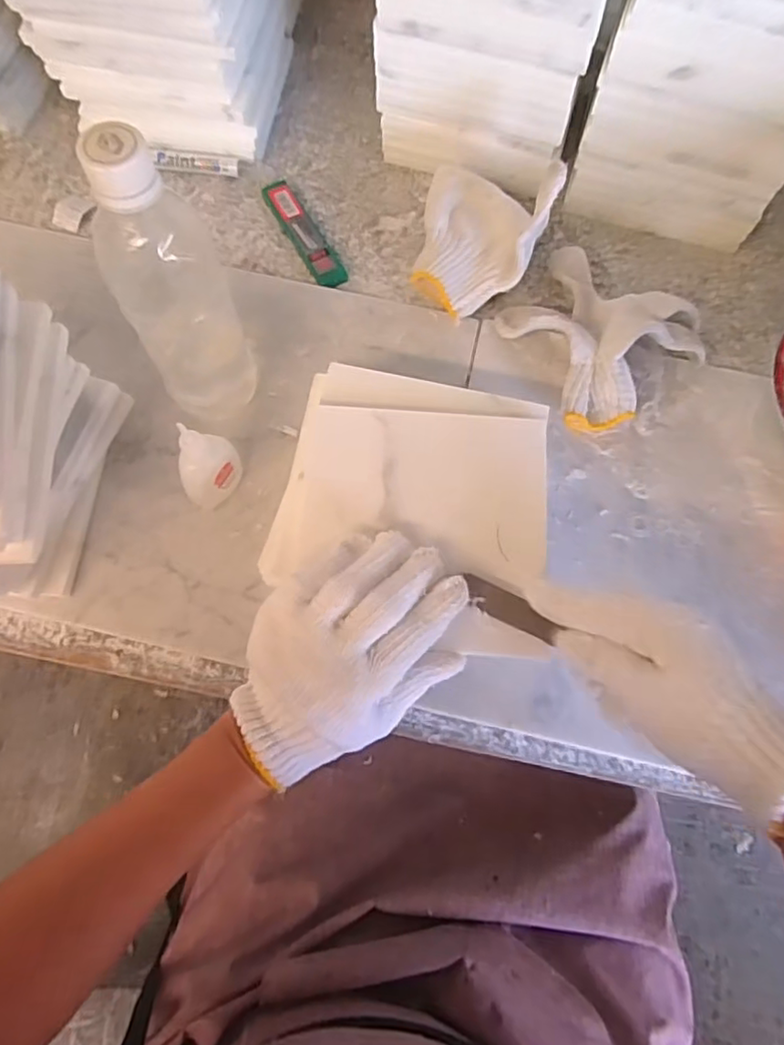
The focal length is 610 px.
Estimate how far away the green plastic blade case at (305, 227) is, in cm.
51.5
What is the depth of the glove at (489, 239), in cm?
45.5
